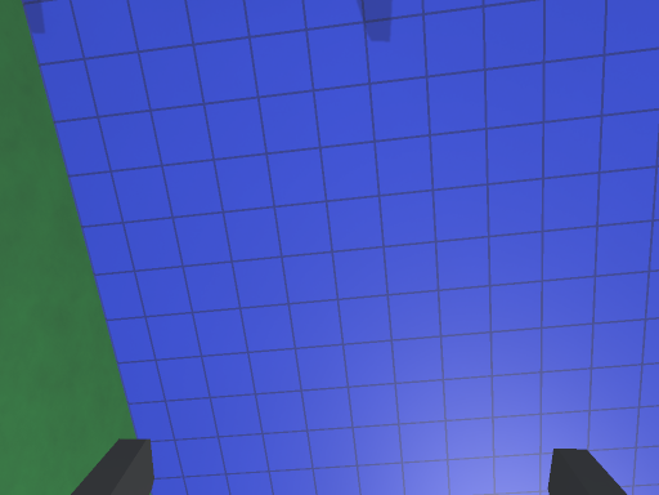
the spot at column 533, row 493 depth: 18.8 cm
the spot at column 588, row 111 camera range: 14.8 cm
the spot at column 200, row 285 camera depth: 16.9 cm
the spot at column 371, row 241 distance to camera: 16.2 cm
the spot at column 62, row 230 distance to camera: 72.4 cm
the spot at column 512, row 139 camera distance: 15.1 cm
the spot at column 282, row 182 camera distance: 15.8 cm
